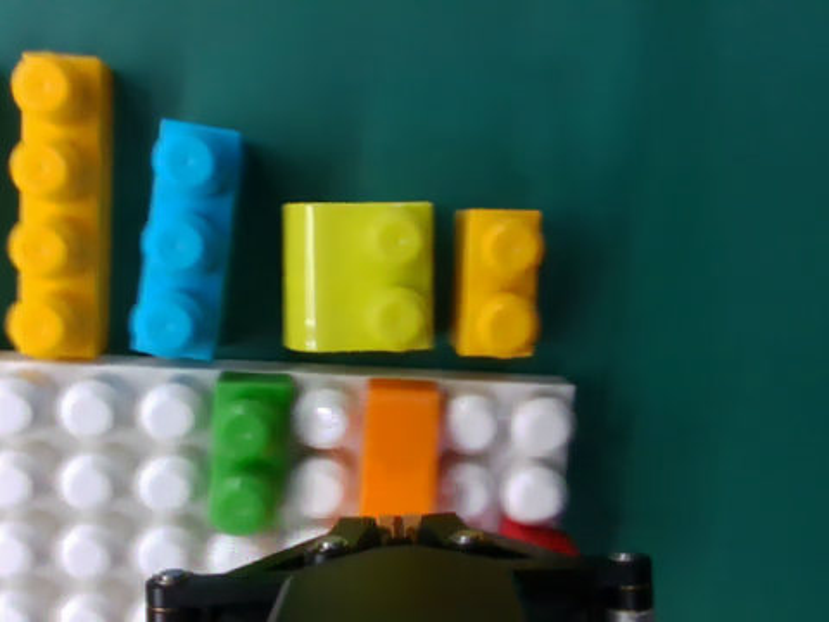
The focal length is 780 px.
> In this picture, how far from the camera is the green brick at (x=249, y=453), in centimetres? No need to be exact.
32 cm.
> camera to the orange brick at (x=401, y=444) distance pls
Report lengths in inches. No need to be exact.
13 in.
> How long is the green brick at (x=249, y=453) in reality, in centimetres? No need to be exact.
7 cm.
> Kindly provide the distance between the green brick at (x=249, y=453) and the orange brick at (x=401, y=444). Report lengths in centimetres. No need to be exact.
6 cm.
